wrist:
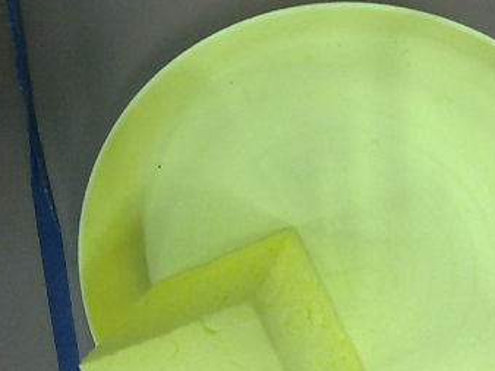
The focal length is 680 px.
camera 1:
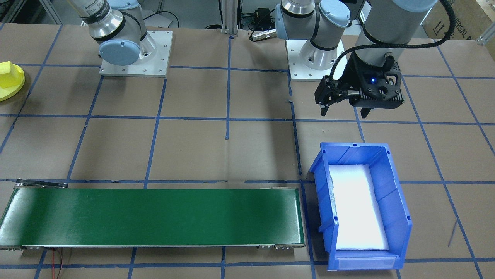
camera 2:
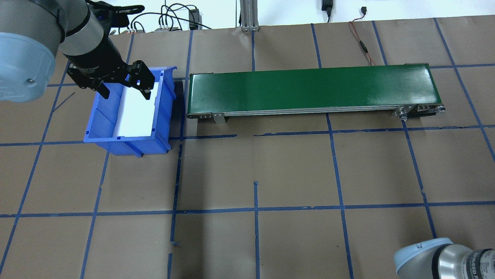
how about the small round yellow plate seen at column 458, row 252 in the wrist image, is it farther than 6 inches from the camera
yep
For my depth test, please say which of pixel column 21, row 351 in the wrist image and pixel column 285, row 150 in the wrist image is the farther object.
pixel column 21, row 351 in the wrist image
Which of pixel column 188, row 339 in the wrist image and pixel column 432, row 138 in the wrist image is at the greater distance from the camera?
pixel column 432, row 138 in the wrist image
